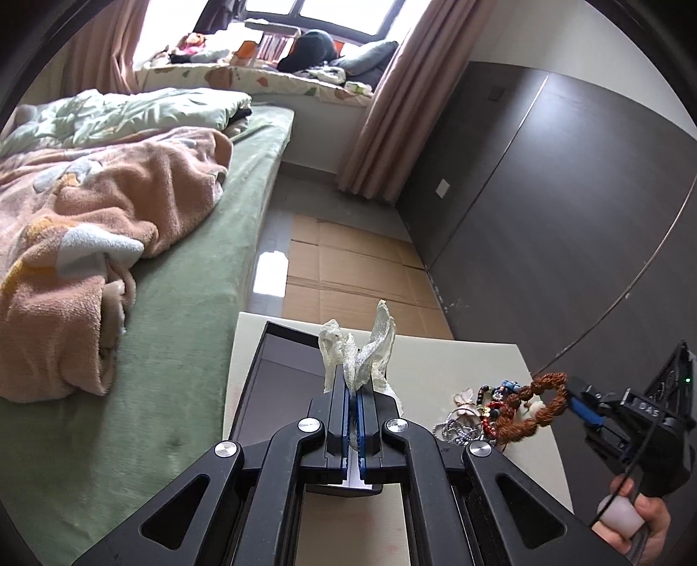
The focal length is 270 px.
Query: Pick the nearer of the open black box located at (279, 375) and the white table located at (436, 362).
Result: the open black box
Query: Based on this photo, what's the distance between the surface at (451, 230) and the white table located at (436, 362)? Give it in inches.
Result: 39.5 in
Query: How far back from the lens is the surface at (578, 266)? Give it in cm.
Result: 55.6 cm
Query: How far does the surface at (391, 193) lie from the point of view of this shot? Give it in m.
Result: 1.608 m
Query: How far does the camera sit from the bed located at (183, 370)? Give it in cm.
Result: 20.2 cm
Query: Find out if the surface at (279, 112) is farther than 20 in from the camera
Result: yes
